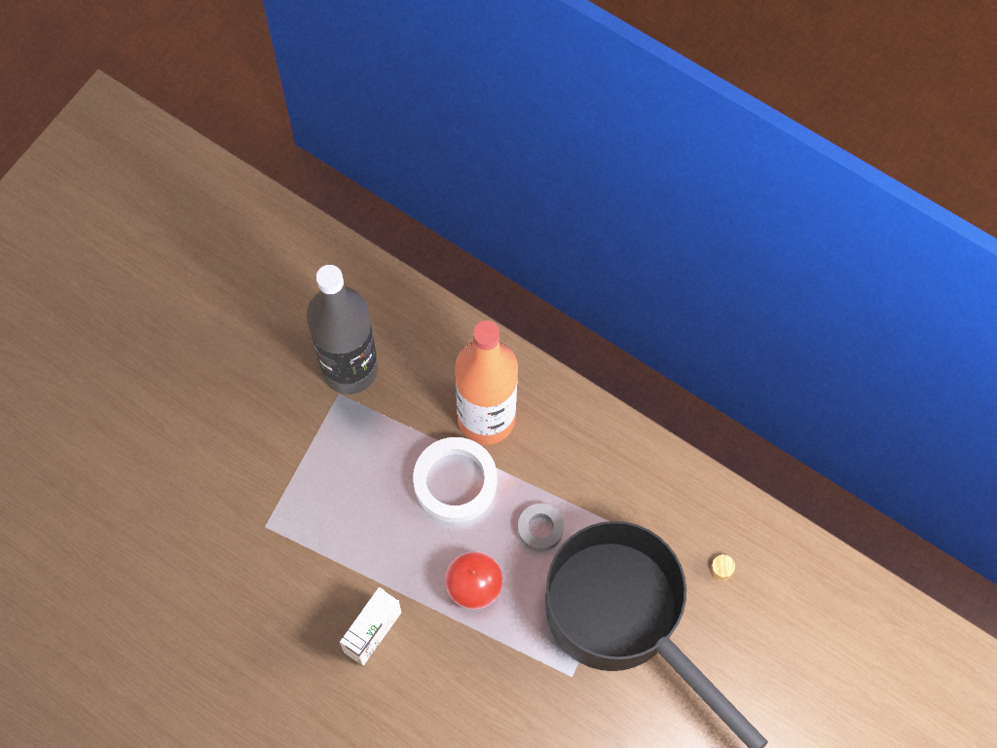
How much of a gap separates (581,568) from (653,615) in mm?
108

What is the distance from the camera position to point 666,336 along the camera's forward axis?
9.313 feet

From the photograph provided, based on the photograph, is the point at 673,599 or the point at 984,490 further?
the point at 984,490

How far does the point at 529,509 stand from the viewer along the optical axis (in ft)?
6.876

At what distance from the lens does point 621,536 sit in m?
2.061

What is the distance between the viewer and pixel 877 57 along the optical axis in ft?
10.603

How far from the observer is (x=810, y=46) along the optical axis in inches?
127.55

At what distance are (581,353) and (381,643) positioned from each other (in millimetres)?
1071

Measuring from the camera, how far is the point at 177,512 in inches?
83.12

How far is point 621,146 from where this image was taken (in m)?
2.358

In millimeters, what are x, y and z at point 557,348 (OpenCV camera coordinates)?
(108, -47, 3016)

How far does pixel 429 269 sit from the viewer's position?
3.068m

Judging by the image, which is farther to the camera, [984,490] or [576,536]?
[984,490]

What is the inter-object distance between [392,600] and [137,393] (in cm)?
45.9

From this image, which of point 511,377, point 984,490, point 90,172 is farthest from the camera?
point 984,490

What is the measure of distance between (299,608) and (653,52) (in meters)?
0.838

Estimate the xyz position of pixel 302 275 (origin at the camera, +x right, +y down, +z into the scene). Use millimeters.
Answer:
(-266, -134, 2227)
